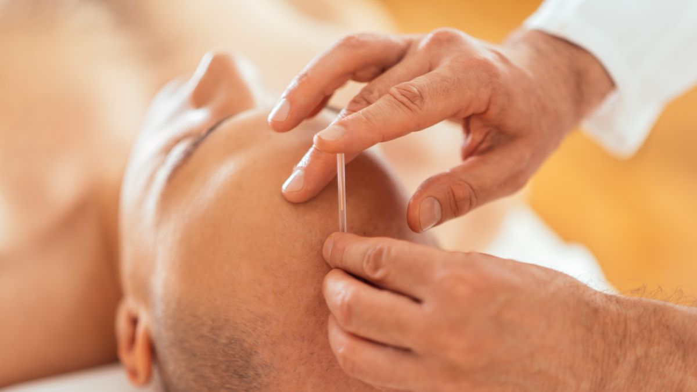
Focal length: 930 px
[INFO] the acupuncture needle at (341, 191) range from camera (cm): 38.0
